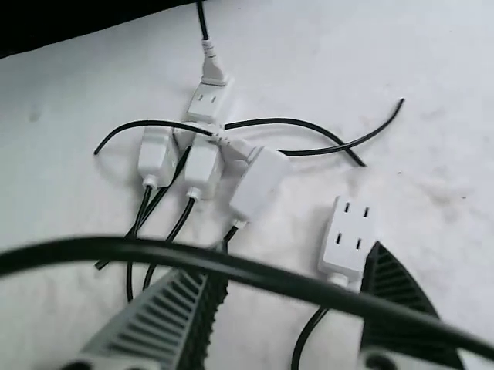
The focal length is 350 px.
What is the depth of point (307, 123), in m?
0.276
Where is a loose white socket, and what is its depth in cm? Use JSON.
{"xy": [346, 235], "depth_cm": 21.0}
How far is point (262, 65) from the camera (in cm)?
33.1
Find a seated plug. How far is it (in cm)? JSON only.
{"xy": [213, 69], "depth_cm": 28.4}
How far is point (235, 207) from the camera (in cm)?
22.4
